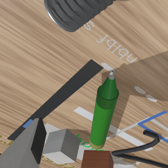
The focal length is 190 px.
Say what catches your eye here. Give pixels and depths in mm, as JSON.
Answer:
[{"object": "marker", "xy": [103, 111], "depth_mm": 146}, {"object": "block", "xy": [61, 147], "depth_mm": 192}]

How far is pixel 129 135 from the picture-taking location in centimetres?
19.4

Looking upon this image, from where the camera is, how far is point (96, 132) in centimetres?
17.1

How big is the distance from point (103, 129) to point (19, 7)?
111 millimetres

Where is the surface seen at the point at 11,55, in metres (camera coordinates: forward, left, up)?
(0.144, 0.052, 0.020)

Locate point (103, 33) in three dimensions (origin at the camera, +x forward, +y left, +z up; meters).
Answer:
(0.116, -0.012, 0.030)

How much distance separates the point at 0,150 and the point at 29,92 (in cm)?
15.9

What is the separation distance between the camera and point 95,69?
138 mm

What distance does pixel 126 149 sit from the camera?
215 mm

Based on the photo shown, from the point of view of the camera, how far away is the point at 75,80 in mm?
150

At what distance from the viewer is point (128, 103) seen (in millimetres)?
159

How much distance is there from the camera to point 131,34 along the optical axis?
0.113 metres

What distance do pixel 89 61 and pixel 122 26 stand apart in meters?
0.034

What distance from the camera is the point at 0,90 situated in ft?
0.582

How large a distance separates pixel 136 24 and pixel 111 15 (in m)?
0.015
